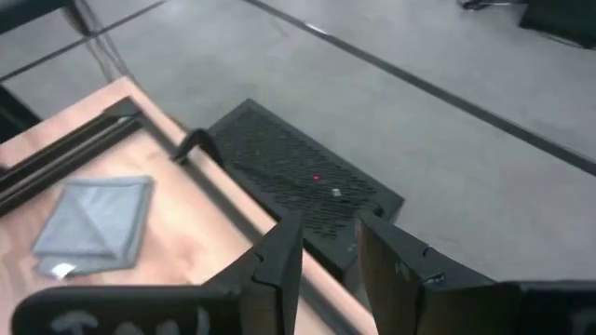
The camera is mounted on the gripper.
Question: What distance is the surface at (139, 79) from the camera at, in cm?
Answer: That's 209 cm.

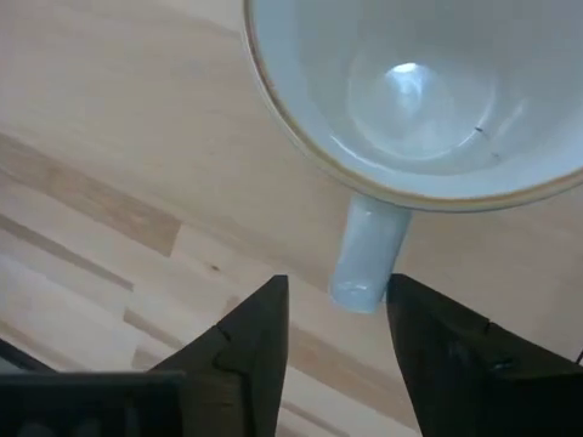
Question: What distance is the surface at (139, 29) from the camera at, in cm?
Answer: That's 23 cm.

